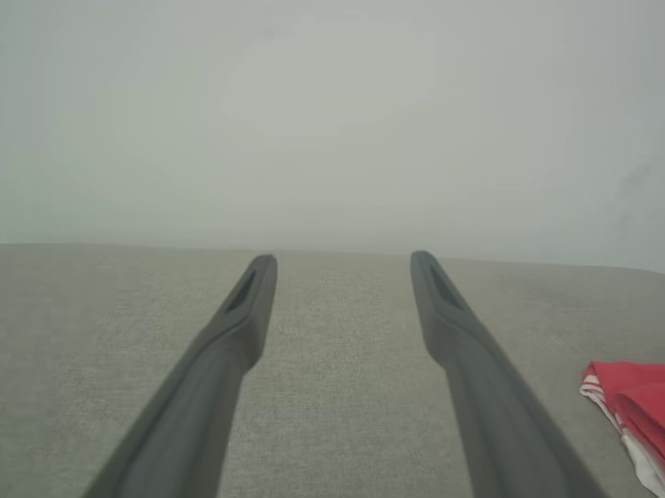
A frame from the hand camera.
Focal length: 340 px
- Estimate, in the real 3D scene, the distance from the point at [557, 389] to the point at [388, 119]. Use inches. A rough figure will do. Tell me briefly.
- It comes to 17 inches.
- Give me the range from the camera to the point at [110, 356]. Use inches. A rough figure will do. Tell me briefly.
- 11 inches.
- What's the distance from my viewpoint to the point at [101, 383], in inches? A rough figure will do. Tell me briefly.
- It's 10 inches away.
